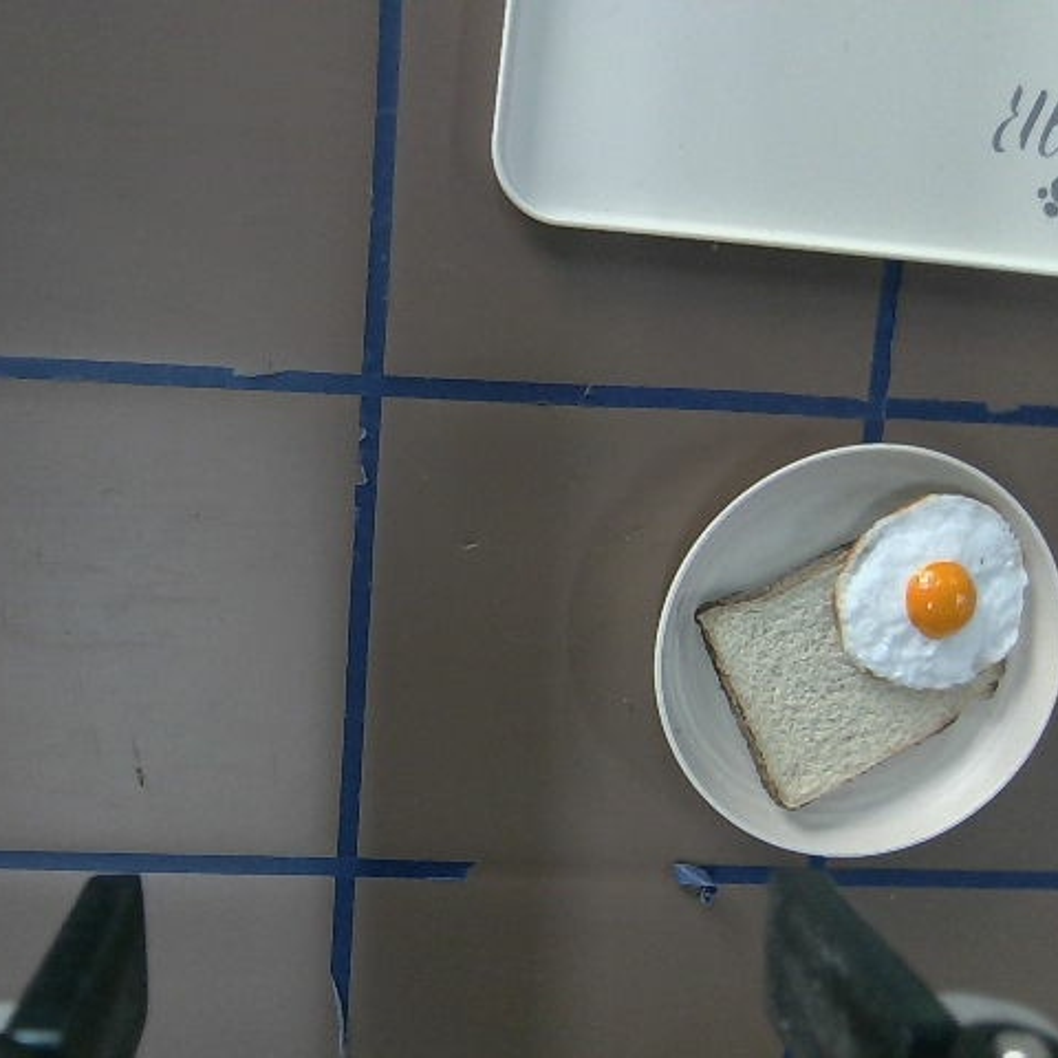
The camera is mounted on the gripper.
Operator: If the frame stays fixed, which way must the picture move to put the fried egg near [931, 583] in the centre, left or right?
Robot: left
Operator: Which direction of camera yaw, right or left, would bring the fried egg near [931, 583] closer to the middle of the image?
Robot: right
